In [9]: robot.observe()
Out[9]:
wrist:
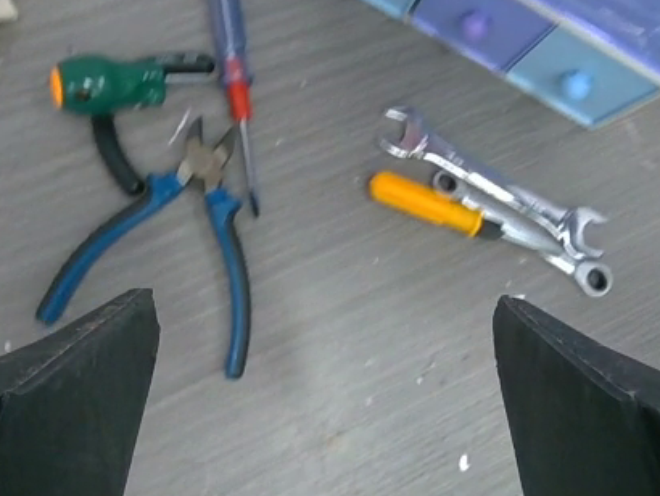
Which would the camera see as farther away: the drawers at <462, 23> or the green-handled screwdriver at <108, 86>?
the drawers
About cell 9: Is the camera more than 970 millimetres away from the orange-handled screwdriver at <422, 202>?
no
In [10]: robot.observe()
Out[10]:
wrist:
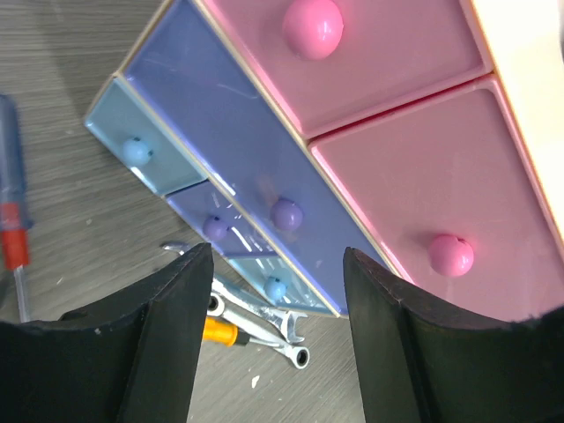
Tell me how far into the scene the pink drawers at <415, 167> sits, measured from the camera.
135 millimetres
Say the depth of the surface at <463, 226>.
146 millimetres
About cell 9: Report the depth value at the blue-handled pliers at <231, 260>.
365 millimetres
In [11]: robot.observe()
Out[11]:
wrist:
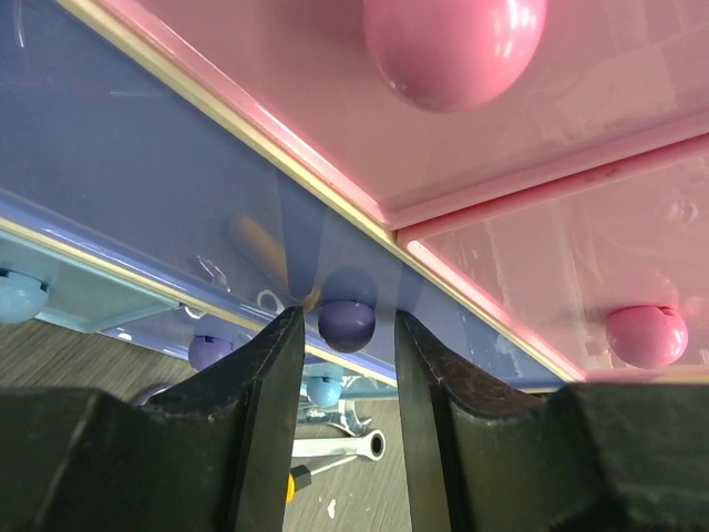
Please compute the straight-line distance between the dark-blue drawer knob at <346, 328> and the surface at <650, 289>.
83 millimetres
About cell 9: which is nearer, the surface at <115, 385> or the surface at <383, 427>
the surface at <115, 385>
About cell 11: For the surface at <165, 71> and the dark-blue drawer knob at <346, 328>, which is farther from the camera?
the dark-blue drawer knob at <346, 328>
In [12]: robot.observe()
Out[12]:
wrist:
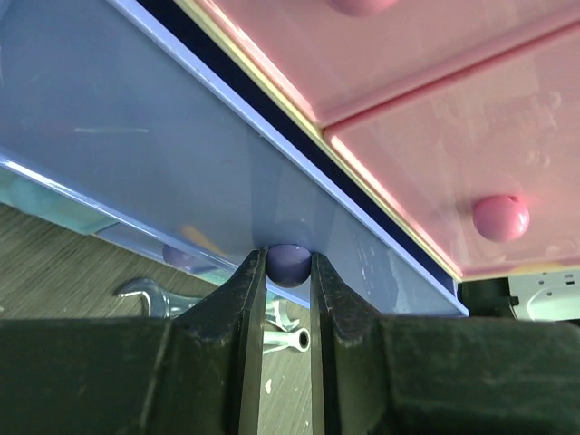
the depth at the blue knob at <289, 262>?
135 millimetres
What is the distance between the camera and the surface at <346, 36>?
84 millimetres
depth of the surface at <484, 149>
112 millimetres
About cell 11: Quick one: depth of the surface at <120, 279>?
126 millimetres
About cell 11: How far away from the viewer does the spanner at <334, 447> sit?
284 millimetres
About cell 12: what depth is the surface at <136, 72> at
82 millimetres
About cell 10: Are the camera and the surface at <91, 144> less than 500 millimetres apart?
yes
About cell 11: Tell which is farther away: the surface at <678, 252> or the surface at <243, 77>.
the surface at <678, 252>
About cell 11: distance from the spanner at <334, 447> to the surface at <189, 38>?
270 millimetres
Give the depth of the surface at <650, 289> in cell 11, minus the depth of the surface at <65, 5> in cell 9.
-276 millimetres
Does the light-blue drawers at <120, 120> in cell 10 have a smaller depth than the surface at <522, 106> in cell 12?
no
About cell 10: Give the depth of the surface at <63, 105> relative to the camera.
236 millimetres
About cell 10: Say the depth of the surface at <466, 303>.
184 millimetres
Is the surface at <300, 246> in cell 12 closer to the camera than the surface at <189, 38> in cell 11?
no
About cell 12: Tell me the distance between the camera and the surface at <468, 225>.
156 millimetres
